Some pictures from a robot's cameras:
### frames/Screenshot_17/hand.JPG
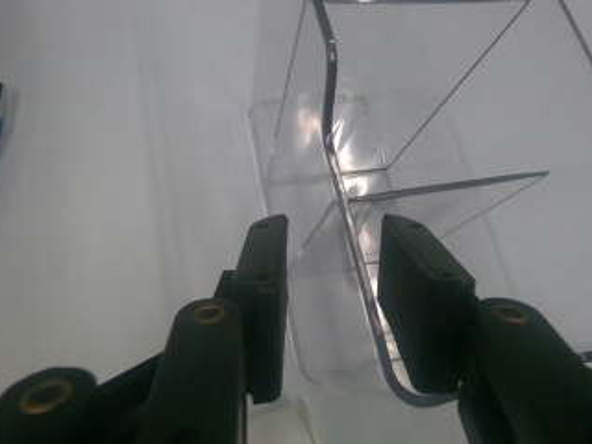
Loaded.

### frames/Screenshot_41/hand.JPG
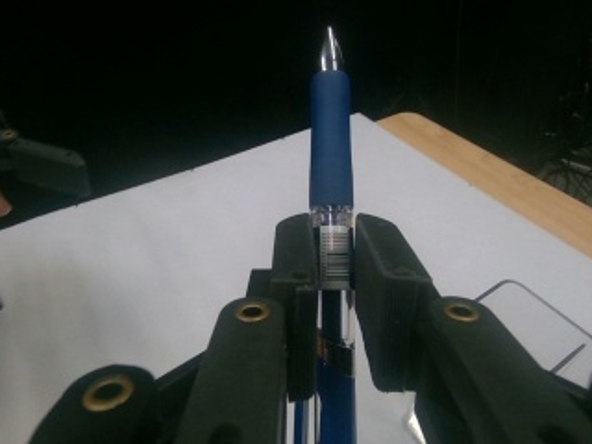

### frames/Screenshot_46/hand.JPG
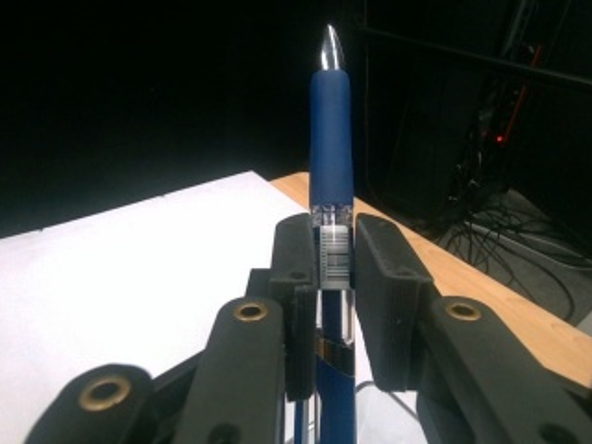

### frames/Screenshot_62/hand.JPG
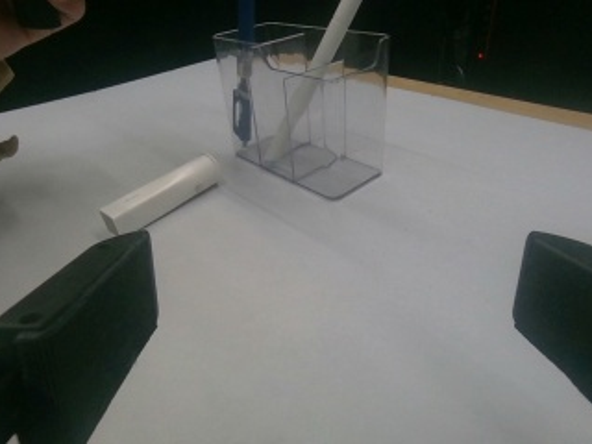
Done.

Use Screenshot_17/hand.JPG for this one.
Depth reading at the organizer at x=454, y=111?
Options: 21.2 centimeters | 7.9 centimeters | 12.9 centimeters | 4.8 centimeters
21.2 centimeters
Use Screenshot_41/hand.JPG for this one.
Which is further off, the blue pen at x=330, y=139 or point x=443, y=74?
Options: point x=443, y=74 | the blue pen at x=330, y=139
point x=443, y=74
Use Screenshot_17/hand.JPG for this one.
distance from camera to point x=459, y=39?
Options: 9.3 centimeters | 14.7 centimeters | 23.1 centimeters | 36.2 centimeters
23.1 centimeters
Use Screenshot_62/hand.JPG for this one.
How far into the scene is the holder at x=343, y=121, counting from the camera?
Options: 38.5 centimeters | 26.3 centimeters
26.3 centimeters
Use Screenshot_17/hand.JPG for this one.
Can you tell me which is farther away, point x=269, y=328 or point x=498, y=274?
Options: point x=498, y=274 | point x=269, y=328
point x=498, y=274
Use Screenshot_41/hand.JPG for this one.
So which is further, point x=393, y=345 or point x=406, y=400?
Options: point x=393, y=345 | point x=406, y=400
point x=406, y=400
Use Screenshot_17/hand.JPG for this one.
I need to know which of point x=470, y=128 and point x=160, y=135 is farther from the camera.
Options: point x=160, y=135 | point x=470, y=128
point x=470, y=128
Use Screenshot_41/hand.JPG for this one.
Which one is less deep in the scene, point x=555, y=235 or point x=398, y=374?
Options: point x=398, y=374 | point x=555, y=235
point x=398, y=374
